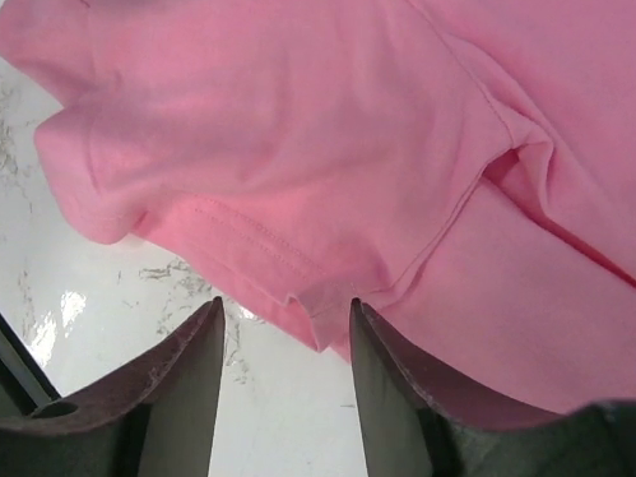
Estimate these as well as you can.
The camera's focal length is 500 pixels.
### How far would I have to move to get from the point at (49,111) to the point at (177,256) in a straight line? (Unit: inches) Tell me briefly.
About 4.4 inches apart.

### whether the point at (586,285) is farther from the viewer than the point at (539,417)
yes

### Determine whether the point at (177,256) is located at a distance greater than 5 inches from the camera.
yes

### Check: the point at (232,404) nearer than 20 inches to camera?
yes

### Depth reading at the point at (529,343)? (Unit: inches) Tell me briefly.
7.1 inches.

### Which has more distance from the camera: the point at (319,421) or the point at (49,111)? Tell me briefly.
The point at (49,111) is further.

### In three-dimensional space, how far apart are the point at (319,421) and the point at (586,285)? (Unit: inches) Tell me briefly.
Approximately 4.6 inches.

